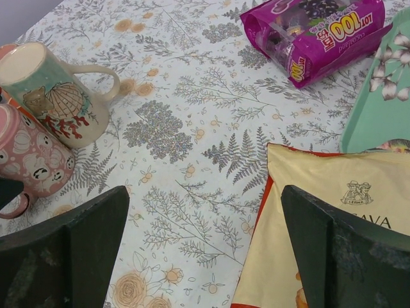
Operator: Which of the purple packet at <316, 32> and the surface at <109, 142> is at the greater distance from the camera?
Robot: The surface at <109, 142> sits farther back.
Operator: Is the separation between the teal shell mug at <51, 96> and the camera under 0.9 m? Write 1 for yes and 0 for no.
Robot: 1
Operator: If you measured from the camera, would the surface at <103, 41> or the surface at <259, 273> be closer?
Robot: The surface at <259, 273> is nearer the lens.
